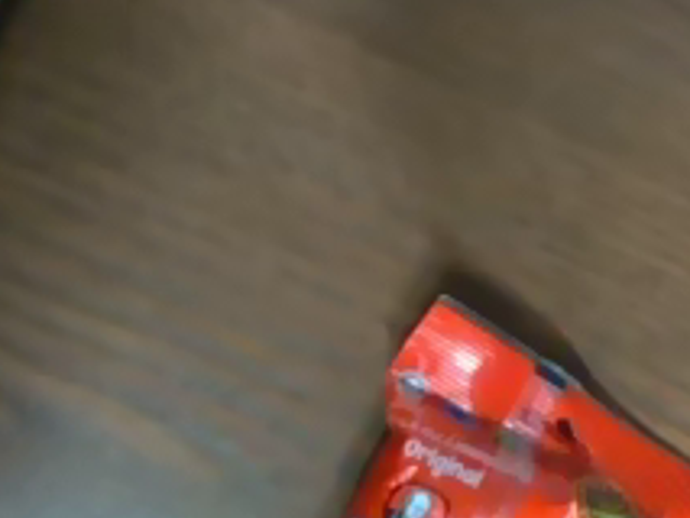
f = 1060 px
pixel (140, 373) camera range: 33.4 cm.
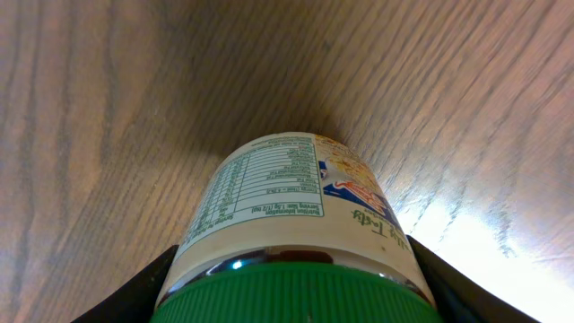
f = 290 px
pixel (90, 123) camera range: 14.4 cm.
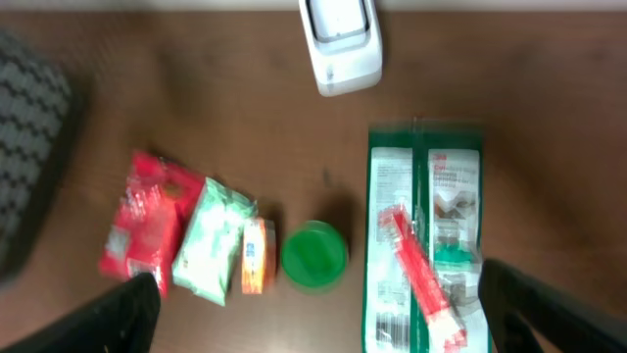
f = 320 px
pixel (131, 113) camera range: 48.9 cm.
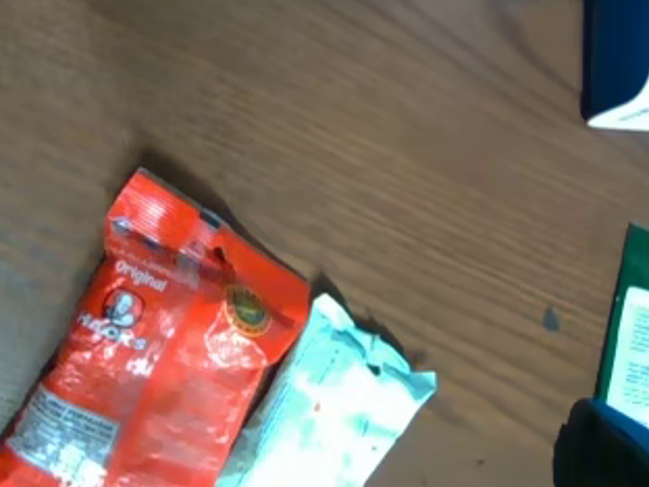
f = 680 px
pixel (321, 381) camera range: 34.6 cm.
